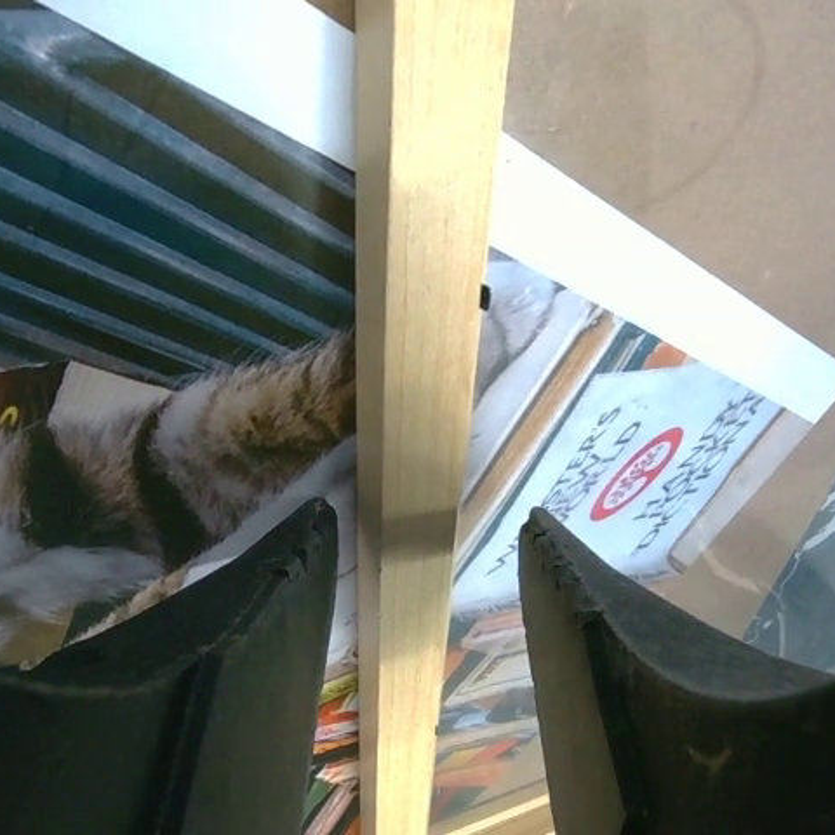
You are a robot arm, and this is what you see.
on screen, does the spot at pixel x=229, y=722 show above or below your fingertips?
Below.
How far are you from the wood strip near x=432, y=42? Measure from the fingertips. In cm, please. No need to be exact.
9 cm.
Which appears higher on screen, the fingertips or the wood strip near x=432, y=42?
The wood strip near x=432, y=42.
